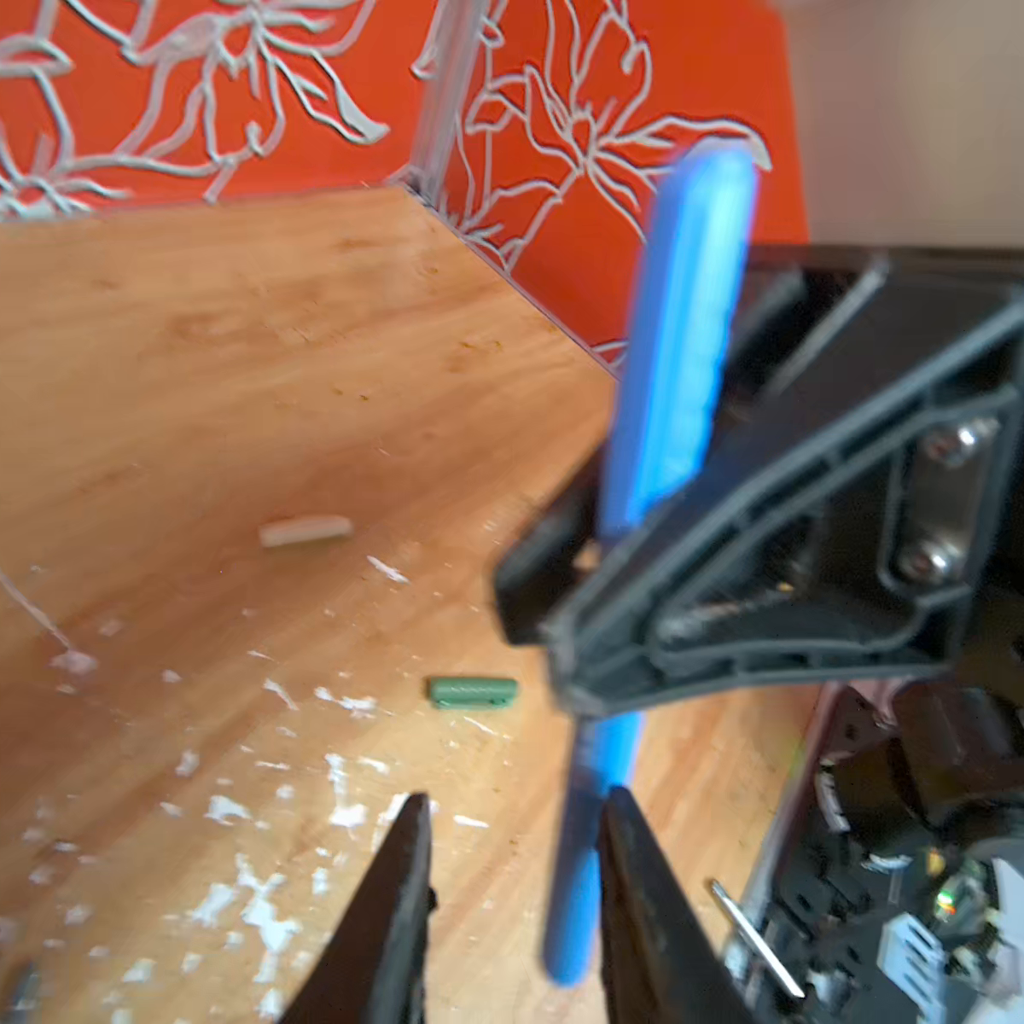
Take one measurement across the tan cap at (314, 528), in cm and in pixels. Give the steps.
Actual size ≈ 6.0 cm
Edges: (259, 536), (353, 524)
Apparent size = √((353 − 259)² + (536 − 524)²) = 95 px
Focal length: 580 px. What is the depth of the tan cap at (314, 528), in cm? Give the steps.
Distance from the camera = focal length × actual size ÷ apparent size = 580 × 6.0 ÷ 95 = 36.6 cm
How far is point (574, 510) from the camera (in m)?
0.093
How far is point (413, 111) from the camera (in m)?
0.738
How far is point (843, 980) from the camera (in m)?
0.334
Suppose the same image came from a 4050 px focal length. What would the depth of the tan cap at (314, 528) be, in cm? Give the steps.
Distance from the camera = focal length × actual size ÷ apparent size = 4050 × 6.0 ÷ 95 = 255.8 cm
